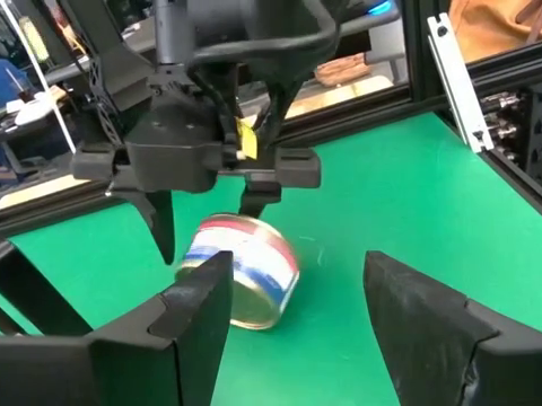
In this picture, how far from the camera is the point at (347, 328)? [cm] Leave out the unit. 24.6
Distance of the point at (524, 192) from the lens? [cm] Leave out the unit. 29.6
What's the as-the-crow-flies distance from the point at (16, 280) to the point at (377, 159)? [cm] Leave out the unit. 35.7
